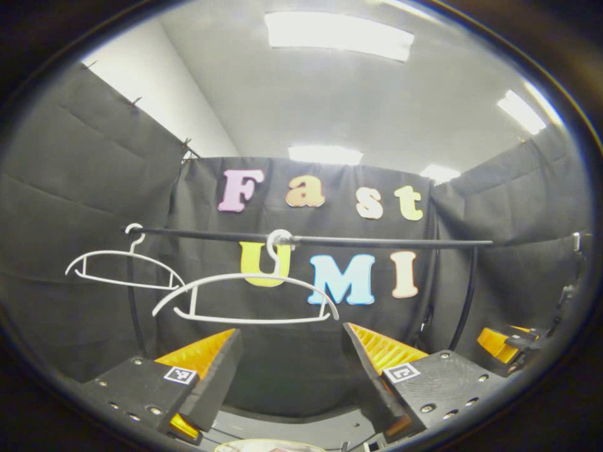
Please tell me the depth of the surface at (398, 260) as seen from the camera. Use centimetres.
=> 125.1 cm
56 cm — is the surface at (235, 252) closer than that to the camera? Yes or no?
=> no
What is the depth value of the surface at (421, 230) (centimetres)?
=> 135.1 cm
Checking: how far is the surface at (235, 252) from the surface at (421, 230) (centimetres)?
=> 138.2 cm
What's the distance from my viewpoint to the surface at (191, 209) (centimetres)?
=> 141.0 cm
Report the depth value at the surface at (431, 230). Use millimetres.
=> 1326 mm
